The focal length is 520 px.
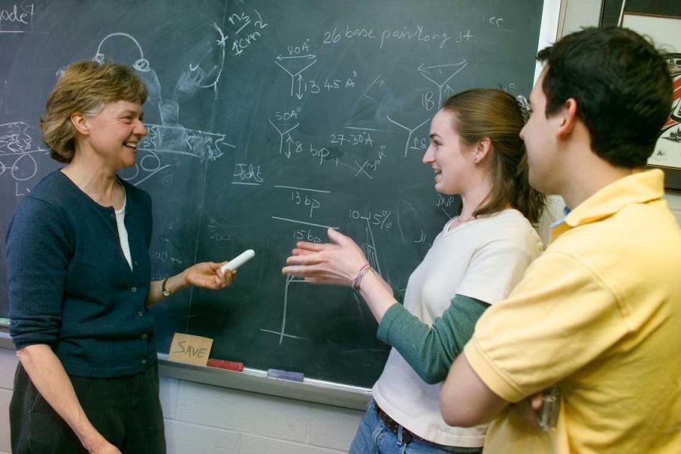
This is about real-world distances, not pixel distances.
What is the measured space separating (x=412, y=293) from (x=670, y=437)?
2.22 feet

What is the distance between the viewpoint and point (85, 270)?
145 cm

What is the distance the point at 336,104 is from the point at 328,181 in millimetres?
267

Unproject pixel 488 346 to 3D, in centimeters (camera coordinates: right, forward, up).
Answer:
(24, 84, -19)

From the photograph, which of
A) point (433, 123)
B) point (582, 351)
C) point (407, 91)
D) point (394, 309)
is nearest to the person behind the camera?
point (582, 351)

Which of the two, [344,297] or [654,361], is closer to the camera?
[654,361]

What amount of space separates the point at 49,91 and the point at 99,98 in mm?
653

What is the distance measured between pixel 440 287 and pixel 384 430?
408 mm

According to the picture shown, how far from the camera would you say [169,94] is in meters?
1.93

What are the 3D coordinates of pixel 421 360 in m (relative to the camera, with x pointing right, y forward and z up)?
(0.17, 1.13, -0.29)

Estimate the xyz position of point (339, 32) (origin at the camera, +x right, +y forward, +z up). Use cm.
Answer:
(0, 181, 67)

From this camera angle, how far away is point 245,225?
1.89m

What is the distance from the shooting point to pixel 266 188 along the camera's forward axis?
1.87 meters

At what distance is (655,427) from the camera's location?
0.84 m

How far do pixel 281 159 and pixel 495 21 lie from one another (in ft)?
2.80

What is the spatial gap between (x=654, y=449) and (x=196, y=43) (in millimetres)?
1802

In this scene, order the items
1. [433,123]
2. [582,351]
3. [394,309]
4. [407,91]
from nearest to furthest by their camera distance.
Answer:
[582,351], [394,309], [433,123], [407,91]

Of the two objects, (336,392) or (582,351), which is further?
(336,392)

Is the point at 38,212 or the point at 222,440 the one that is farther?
the point at 222,440

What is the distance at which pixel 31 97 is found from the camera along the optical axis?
203 centimetres

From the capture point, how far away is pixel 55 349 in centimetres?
145

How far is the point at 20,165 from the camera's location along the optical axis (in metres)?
2.05

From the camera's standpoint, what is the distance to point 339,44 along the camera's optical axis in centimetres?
181
